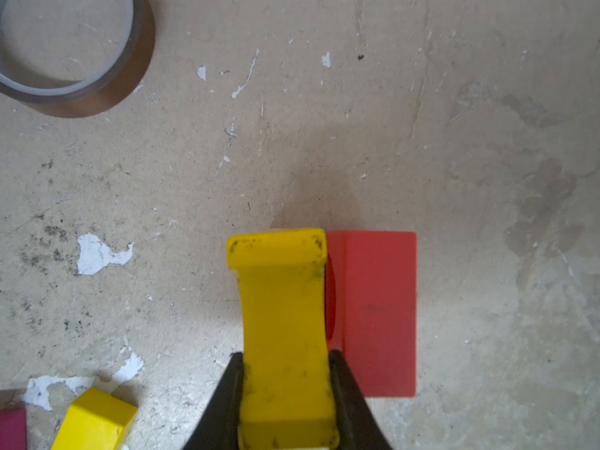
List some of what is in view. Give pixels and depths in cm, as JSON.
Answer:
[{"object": "arch", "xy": [283, 311], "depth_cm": 8.2}, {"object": "red block", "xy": [378, 311], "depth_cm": 9.7}]

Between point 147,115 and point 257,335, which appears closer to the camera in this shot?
point 257,335

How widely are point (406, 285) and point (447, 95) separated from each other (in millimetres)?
118

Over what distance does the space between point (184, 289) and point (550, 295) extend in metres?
0.210

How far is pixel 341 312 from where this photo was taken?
0.325ft

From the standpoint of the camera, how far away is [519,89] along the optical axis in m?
0.161

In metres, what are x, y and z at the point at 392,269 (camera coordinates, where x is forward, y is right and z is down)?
(0.098, 0.034, 0.016)

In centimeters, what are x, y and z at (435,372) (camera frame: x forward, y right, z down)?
(15.0, 7.6, 7.8)

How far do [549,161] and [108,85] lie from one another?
24.9cm

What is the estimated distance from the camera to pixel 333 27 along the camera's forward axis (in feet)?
0.489

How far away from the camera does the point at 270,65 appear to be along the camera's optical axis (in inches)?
5.68

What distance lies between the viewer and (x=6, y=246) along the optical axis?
0.125m

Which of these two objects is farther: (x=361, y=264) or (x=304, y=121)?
(x=304, y=121)

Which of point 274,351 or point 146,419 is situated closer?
point 274,351

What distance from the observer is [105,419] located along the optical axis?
0.117 m

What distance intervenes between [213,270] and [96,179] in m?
0.080

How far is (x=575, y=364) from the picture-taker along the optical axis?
15.9cm

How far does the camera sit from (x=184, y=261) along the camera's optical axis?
13.6 centimetres
